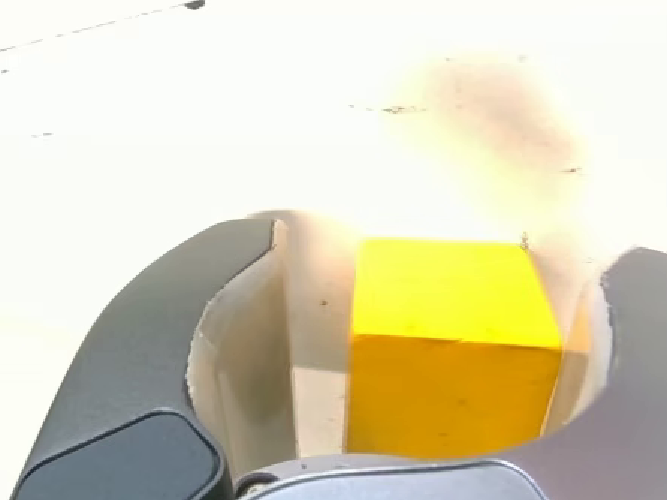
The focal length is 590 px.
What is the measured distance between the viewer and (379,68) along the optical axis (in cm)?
12.9

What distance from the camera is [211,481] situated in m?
0.06

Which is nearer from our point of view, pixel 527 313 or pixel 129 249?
pixel 527 313

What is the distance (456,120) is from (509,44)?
0.71 inches

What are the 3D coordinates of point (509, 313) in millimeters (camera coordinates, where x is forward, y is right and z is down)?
(118, 34, 13)

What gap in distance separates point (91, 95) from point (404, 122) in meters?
0.07

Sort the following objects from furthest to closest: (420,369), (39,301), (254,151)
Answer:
(39,301) → (254,151) → (420,369)

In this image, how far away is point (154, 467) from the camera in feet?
0.21

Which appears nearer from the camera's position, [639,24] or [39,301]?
[639,24]

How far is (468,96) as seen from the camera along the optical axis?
0.428ft

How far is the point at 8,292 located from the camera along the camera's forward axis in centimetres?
16.8

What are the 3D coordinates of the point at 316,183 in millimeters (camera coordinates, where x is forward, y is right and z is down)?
(143, -4, -16)

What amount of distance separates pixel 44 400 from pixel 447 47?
0.17 metres

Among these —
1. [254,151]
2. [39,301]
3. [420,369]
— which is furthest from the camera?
[39,301]

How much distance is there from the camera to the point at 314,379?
0.17m

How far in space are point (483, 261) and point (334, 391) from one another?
0.06m

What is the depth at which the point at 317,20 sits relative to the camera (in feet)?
0.41

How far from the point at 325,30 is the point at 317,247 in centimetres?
5.2

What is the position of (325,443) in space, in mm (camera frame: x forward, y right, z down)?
(186, -3, 62)

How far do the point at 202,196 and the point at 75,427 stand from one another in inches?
3.34

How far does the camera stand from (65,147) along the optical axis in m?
0.14

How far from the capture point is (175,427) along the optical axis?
70 millimetres

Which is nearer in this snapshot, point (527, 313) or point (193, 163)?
point (527, 313)
